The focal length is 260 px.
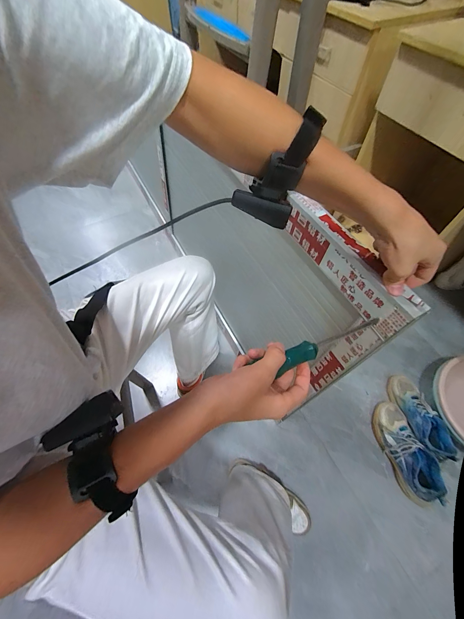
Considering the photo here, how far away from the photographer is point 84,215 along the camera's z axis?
4.394ft

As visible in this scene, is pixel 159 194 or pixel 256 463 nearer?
pixel 256 463

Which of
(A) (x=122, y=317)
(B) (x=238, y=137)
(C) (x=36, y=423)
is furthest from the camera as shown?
(A) (x=122, y=317)

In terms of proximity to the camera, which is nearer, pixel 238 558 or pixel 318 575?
pixel 238 558

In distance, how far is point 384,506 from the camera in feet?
2.51

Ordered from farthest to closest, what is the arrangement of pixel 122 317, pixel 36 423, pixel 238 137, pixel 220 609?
pixel 122 317 > pixel 220 609 > pixel 238 137 > pixel 36 423

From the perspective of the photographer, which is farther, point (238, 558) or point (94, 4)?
point (238, 558)

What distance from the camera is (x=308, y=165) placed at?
25.2 cm

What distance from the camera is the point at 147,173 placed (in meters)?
1.40

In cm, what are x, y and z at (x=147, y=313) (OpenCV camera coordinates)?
(-17.6, 0.9, 54.3)

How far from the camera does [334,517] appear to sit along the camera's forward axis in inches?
29.83

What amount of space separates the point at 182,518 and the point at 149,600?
0.08m

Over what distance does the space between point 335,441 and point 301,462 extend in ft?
0.42

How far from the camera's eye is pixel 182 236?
3.721ft

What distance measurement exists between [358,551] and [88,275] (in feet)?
4.45

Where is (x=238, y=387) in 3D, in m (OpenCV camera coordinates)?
(0.007, 0.078, 0.262)

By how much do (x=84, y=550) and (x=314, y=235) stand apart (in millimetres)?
527

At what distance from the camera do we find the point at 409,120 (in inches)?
28.26

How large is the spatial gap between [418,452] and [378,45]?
1.17 metres

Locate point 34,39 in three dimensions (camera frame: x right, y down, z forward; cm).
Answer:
(-12.3, -16.9, 16.3)

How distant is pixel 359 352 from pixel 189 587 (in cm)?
38.7

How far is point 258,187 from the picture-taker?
0.29 m

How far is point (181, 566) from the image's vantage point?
1.080 feet
